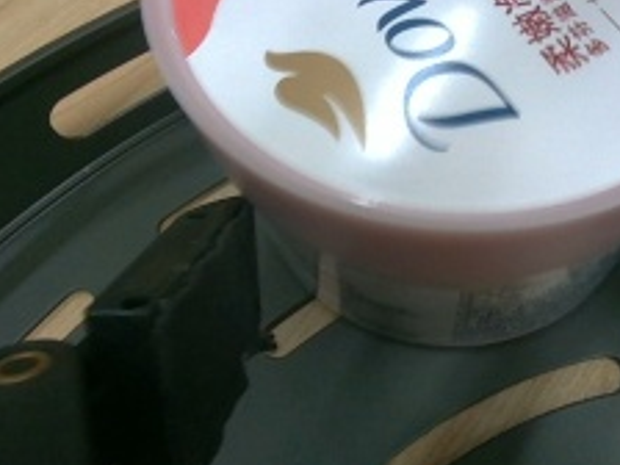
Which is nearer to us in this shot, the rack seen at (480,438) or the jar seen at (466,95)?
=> The jar sits closer.
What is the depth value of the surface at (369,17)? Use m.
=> Close to 0.072 m.
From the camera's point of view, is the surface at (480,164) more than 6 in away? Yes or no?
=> No
